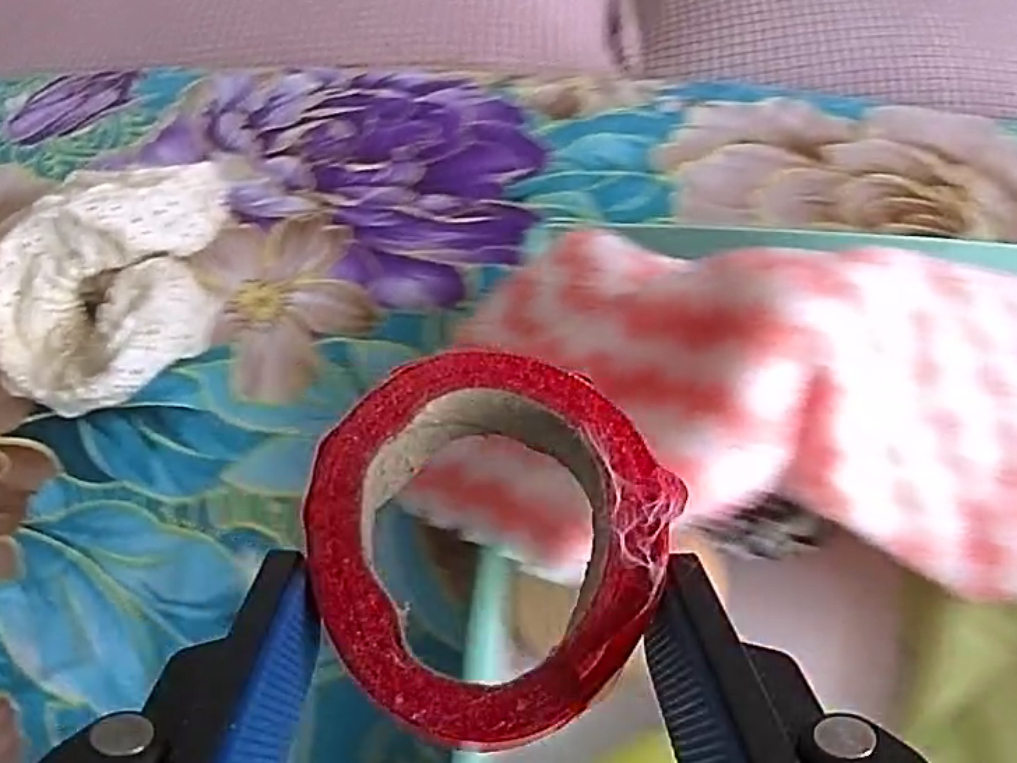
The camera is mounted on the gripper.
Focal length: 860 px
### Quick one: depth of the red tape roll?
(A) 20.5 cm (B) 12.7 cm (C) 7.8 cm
(B) 12.7 cm

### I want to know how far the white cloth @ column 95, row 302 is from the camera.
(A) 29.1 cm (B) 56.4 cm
(A) 29.1 cm

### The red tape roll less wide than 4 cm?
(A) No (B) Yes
(A) No

